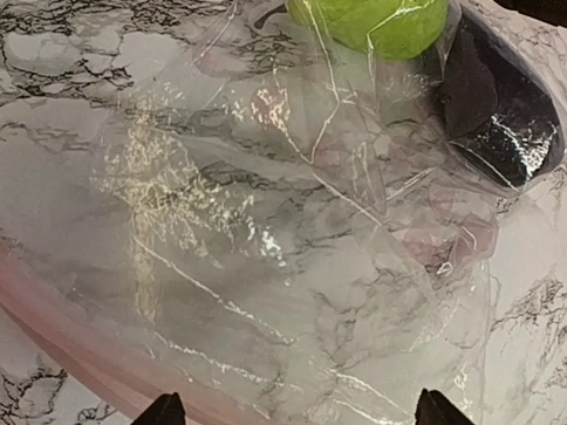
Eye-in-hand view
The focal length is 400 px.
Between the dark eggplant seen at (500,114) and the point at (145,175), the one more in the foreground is the point at (145,175).
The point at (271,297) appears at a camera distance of 18.8 cm.
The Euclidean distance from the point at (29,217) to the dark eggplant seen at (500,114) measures 24.6 cm.
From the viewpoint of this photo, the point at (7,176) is 14.1 cm away.
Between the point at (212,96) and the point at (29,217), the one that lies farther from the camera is the point at (212,96).
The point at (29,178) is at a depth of 14.5 cm.
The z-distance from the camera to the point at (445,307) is 24.0 cm.
